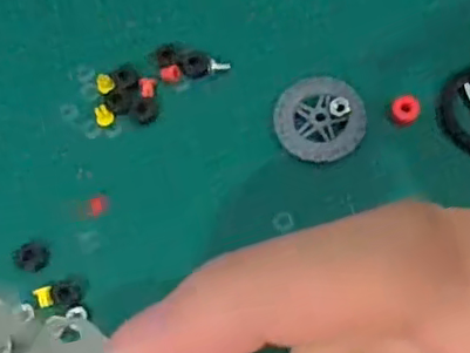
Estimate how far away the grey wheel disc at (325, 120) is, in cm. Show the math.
Opposite edges: (272, 119), (367, 119)
Actual span ≈ 3.5 cm
Span in pixels = 367 - 272 = 95 px
Focal length ≈ 690 px
Depth = focal length · actual span / span in pixels = 690 · 3.5 / 95 = 25.4 cm
